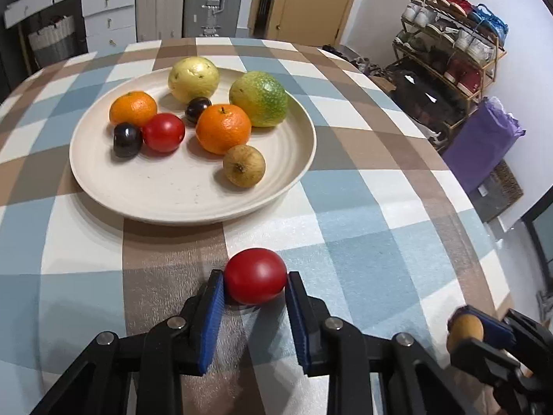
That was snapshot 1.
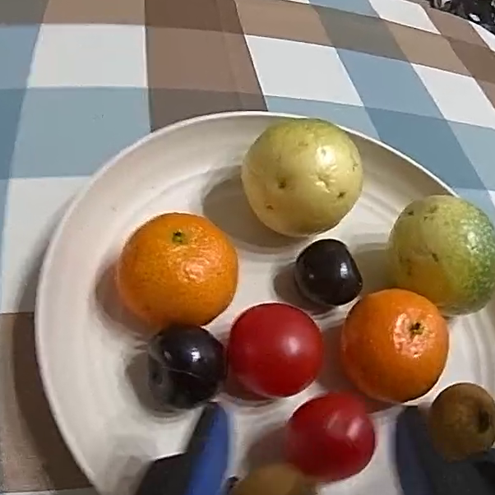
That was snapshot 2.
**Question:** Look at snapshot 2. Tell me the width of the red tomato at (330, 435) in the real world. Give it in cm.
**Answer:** 3.0 cm

